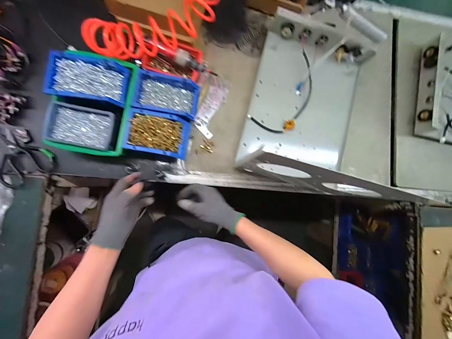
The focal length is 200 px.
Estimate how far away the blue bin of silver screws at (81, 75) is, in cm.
48.4
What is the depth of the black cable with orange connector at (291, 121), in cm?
61.5
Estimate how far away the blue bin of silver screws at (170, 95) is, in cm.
56.4
